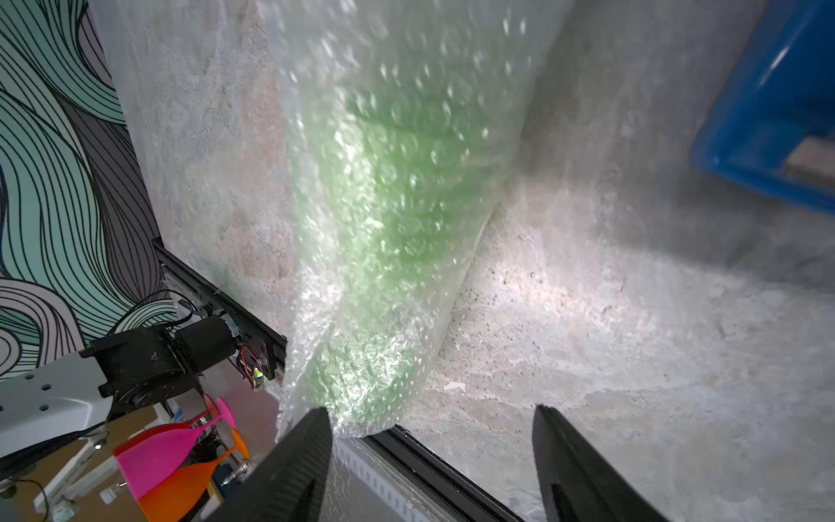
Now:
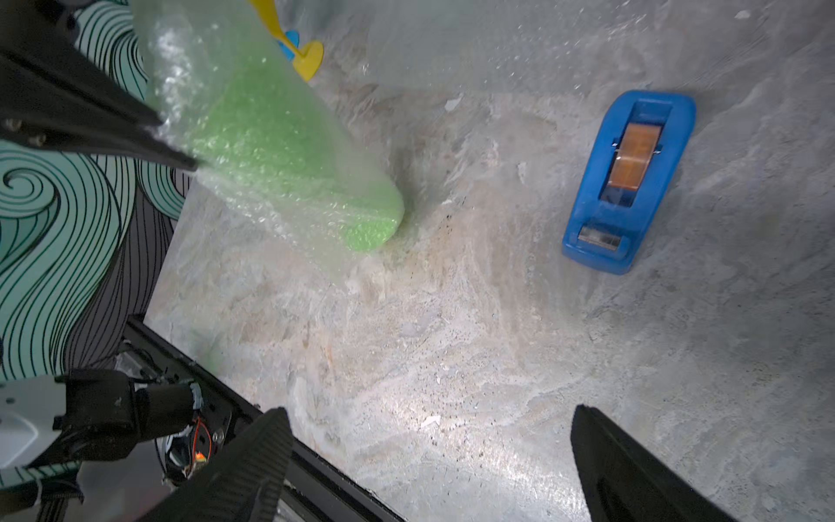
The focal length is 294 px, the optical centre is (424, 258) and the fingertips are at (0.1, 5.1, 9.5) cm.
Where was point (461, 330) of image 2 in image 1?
[482, 291]
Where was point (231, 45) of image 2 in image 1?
out of view
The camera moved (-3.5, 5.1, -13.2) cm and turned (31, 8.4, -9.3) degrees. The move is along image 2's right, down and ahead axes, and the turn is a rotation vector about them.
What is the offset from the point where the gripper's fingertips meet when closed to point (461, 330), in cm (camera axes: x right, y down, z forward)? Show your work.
Match in image 1: (482, 291)
Lens distortion: small
Corrected for the turn = (482, 291) rotated by (-31, -8.4, 9.3) degrees = (424, 488)
Disparity in y = 488 − 330 = 158 px
Pixels from centre = 488 − 258 = 230 px
Depth = (focal length × move down − pixels from centre × move ahead) ÷ disparity = (294 × 5.1 − 230 × (-13.2)) ÷ 158 = (1499.4 − (-3036)) ÷ 158 = 4535.4 ÷ 158 = 28.7 cm
Right of the camera ≈ 3.5 cm
Down from the camera ≈ 6.6 cm
From the fingertips = (right, down, depth) − fingertips = (3.5, 6.6, 28.7) − (0.1, 5.1, 9.5) = (3.4, 1.5, 19.2) cm
Between the fingers? no
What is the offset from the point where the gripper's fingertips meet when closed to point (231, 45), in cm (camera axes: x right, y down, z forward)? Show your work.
Match in image 1: out of view, so can't triangulate
Depth by eye ≈ 14.2 cm
Right of the camera ≈ -9.4 cm
Down from the camera ≈ -9.6 cm
From the fingertips = (right, down, depth) − fingertips = (-9.4, -9.6, 14.2) − (0.1, 5.1, 9.5) = (-9.5, -14.7, 4.7) cm
Between the fingers? no
